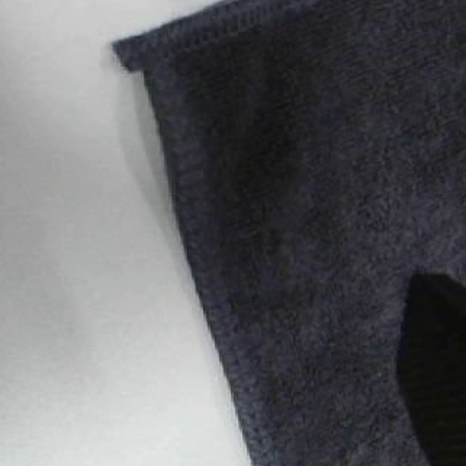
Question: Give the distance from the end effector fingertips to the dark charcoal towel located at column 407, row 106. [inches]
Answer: approx. 3.1 in

